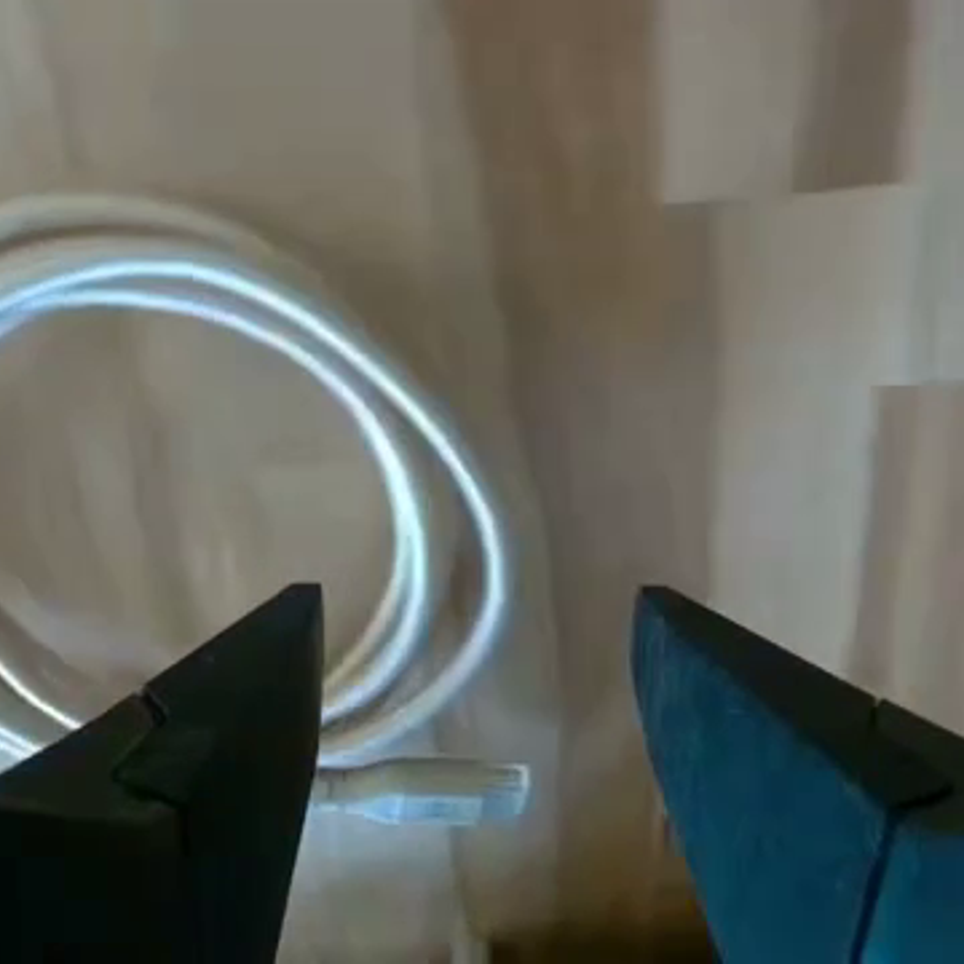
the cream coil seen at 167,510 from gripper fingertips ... 11 centimetres
